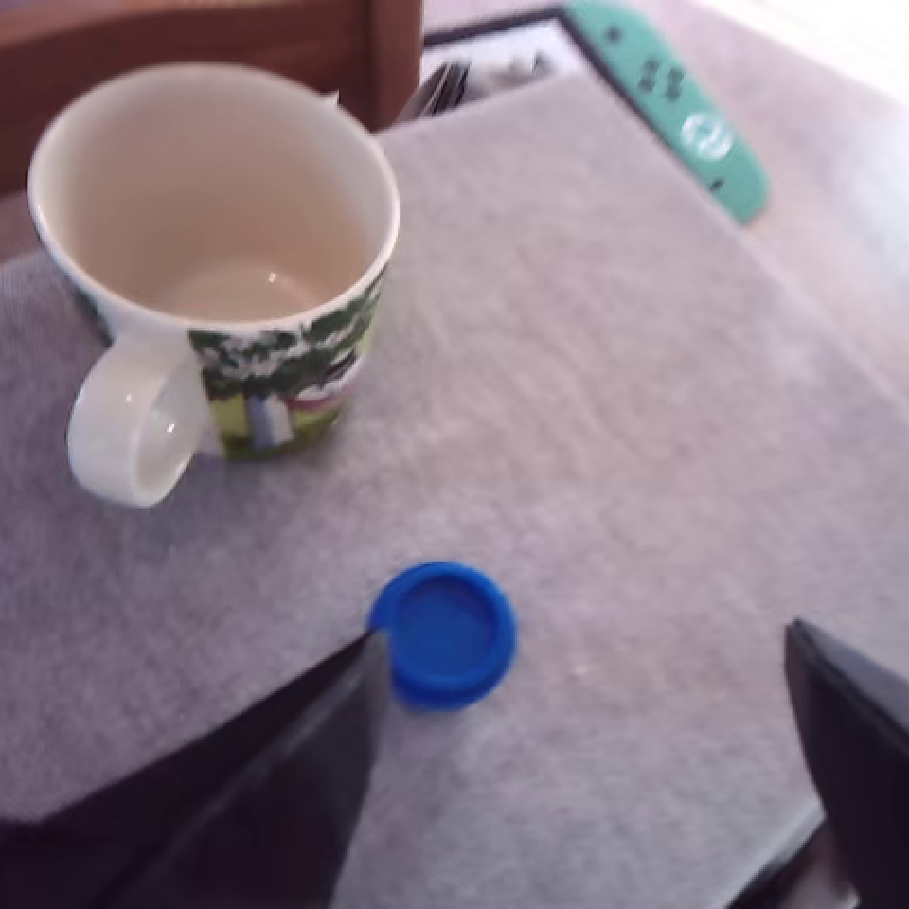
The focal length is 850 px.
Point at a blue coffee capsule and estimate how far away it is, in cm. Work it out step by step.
Location: (440, 633)
Opposite edges: (419, 565), (475, 702)
Apparent span = √((475 − 419)² + (702 − 565)²) = 148 px
True span ≈ 3.5 cm
Depth = focal length × true span ÷ apparent span = 850 × 3.5 ÷ 148 = 20.1 cm
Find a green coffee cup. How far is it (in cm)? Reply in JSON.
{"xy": [216, 266], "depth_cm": 26.8}
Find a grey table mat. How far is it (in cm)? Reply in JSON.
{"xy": [658, 436], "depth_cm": 29.5}
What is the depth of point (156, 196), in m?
0.235
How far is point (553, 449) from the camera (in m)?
0.281
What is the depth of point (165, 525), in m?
0.236
